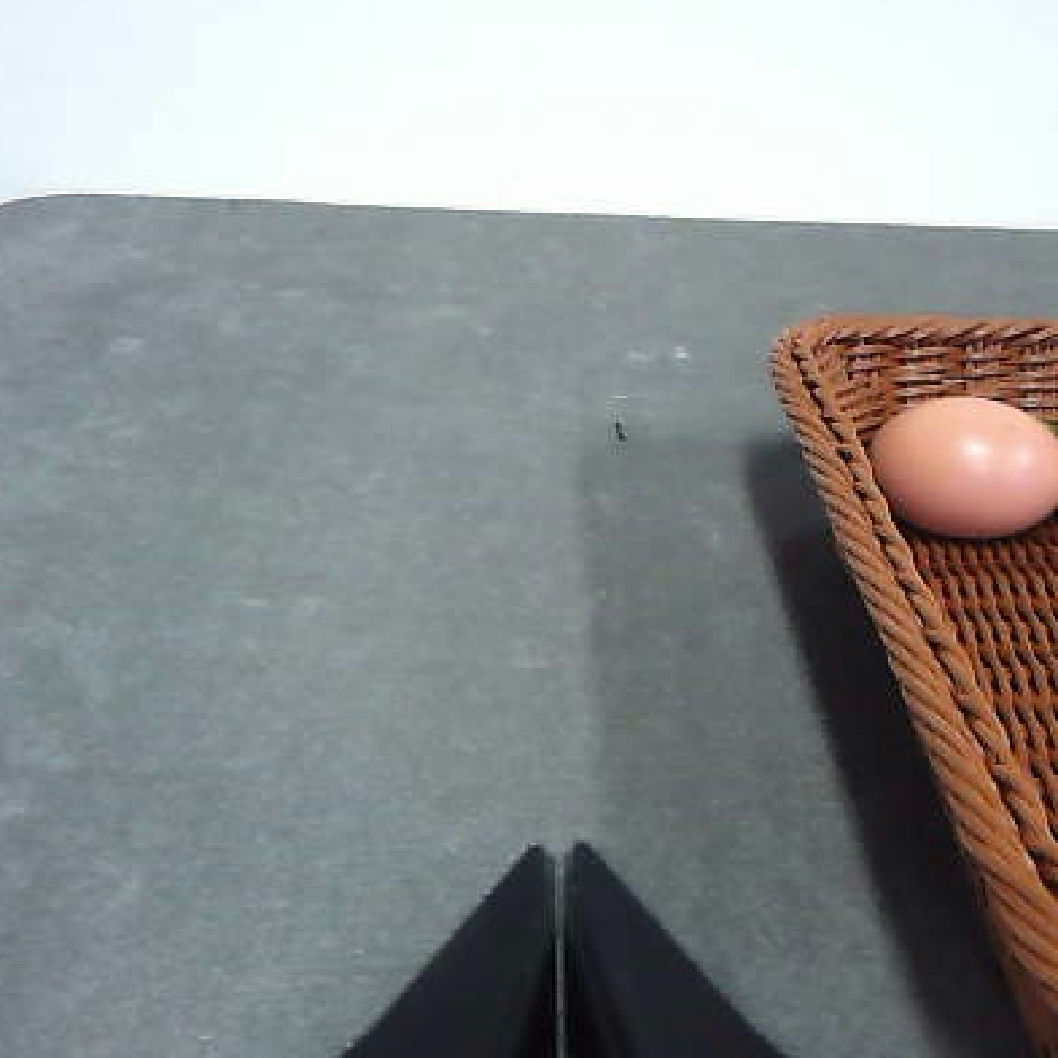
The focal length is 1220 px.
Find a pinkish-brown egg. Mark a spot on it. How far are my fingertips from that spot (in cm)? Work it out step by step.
Where the fingertips would meet: pixel (572, 879), depth: about 12.3 cm
Pinkish-brown egg: pixel (967, 464), depth: about 39.2 cm
Forward = object depth - fingertip depth = 39.2 - 12.3 = 26.9 cm
Right of the fingertips: about 12.9 cm
Down from the fingertips: about -6.9 cm
Straight-line distance = sqrt(forward^2 + right^2 + down^2) = sqrt(26.9^2 + 12.9^2 + (-6.9)^2) = 30.6 cm
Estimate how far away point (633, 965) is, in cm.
9.4
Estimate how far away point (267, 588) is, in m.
0.40
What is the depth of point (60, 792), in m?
0.32
